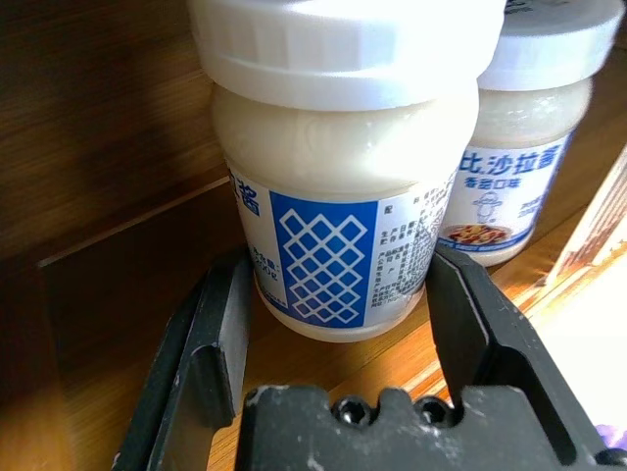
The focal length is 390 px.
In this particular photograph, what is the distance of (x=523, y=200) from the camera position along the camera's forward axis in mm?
125

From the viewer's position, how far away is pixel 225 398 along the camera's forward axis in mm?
77

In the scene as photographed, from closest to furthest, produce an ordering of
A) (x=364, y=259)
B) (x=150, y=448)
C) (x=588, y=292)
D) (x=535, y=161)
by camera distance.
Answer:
(x=150, y=448)
(x=364, y=259)
(x=535, y=161)
(x=588, y=292)

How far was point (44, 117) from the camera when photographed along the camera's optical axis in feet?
0.504

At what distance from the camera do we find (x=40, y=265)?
0.591 feet

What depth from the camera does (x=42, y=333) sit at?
0.153m

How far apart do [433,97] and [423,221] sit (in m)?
0.027

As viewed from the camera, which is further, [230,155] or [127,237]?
[127,237]

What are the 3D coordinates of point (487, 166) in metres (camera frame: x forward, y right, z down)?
(0.111, 0.050, -0.020)

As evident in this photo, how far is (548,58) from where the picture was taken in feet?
0.294

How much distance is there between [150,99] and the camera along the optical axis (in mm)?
171

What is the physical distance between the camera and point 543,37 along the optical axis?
0.284ft

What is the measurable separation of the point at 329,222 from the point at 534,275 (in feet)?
0.392

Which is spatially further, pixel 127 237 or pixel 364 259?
pixel 127 237

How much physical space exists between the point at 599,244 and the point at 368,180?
0.438ft

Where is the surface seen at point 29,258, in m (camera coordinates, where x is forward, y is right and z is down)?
(0.180, -0.134, 0.010)

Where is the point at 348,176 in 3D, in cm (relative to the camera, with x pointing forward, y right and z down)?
(6.6, 0.6, -1.0)

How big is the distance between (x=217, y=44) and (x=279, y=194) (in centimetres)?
2.7

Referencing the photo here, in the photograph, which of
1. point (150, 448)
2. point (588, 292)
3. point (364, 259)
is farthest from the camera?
point (588, 292)

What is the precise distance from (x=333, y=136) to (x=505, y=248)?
0.352 feet

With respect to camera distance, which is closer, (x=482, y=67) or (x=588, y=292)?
(x=482, y=67)

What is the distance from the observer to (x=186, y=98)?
179mm

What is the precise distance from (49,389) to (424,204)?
0.470 ft
